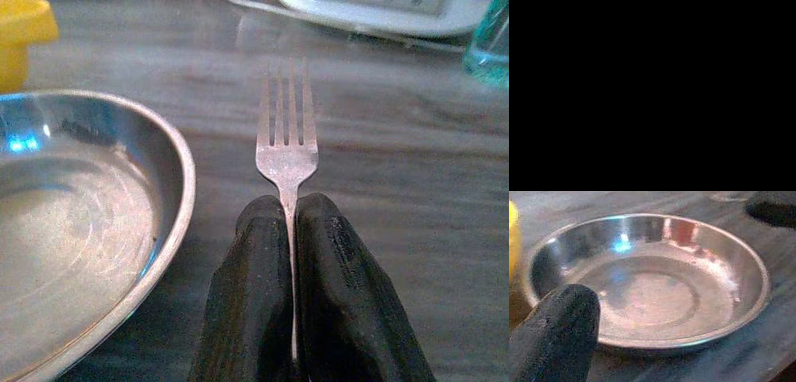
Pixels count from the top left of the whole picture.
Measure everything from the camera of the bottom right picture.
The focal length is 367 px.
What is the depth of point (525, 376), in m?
0.063
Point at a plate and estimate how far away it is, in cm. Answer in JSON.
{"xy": [647, 279], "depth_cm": 27.9}
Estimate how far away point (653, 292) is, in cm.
26.9
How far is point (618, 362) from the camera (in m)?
0.216
